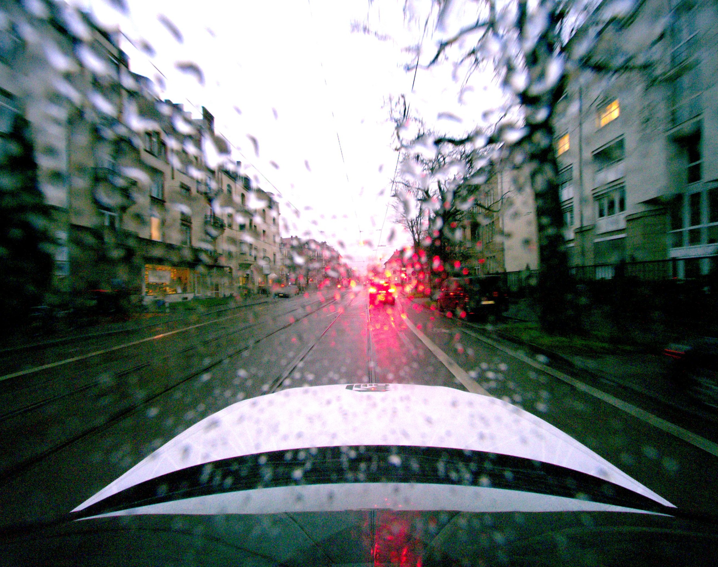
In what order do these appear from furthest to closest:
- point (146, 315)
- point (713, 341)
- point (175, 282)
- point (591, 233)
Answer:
point (175, 282), point (591, 233), point (146, 315), point (713, 341)

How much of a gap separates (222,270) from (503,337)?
104 feet

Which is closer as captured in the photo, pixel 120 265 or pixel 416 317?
pixel 416 317

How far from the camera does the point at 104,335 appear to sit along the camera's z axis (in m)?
9.30

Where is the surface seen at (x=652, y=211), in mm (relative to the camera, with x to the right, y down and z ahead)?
(15143, -3647, 14101)

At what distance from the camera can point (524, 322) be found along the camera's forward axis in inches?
378

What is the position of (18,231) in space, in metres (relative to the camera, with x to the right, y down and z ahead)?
(-11.50, -1.67, 8.94)

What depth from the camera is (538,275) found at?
22.9 ft

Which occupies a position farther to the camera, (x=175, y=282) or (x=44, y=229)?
(x=175, y=282)

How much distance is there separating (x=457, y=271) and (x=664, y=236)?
16392 mm

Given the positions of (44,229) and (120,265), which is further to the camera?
(120,265)

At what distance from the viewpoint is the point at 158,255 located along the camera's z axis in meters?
22.0

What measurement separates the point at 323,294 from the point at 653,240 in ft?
173

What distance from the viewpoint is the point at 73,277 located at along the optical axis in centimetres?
1558

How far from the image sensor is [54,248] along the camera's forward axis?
9.90 m

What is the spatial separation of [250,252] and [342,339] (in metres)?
34.0

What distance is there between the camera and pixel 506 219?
29.8 m

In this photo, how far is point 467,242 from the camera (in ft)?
130

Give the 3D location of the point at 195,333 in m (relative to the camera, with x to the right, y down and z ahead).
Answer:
(-5.63, 1.70, 8.97)

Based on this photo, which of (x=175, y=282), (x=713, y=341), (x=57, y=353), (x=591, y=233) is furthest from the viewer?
(x=175, y=282)

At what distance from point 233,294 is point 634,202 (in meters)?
37.4

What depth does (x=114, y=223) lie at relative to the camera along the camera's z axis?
1865 centimetres

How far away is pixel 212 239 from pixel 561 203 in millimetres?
32224
